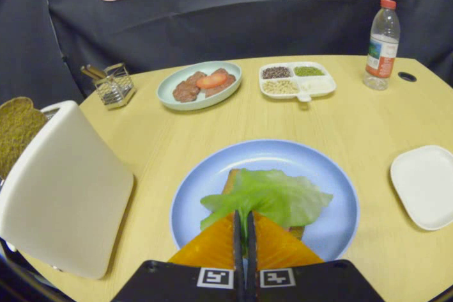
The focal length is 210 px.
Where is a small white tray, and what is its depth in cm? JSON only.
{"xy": [315, 86], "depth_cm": 41.0}
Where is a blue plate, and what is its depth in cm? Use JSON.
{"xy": [284, 155], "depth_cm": 26.5}
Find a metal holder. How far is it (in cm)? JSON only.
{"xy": [114, 86], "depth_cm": 42.4}
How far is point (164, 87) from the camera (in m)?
0.479
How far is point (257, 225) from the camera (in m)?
0.121
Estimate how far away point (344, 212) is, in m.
0.186
